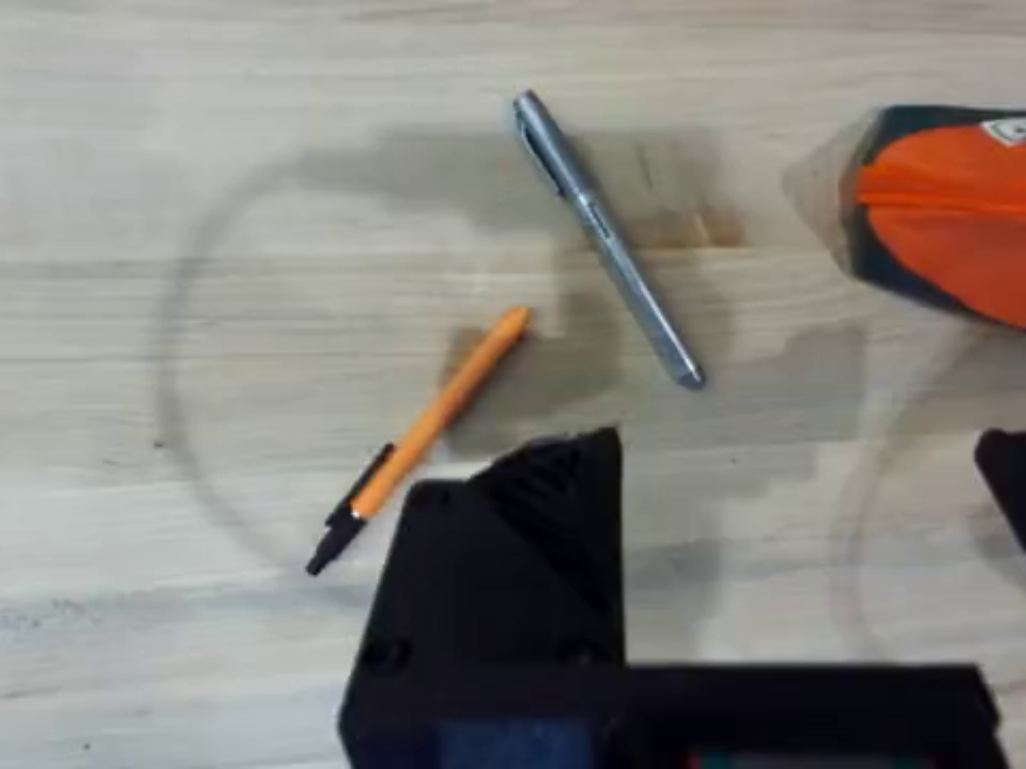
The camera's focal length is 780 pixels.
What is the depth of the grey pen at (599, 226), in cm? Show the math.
Physical size ≈ 14.3 cm
Endpoints: (519, 97), (701, 387)
Size in pixels = sqrt((701 - 519)^2 + (387 - 97)^2) = 342 px
Distance from the camera = focal length * physical size / size in pixels = 780 * 14.3 / 342 = 32.6 cm
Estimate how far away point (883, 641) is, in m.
0.396
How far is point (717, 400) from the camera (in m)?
0.356
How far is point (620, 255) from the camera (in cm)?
32.9
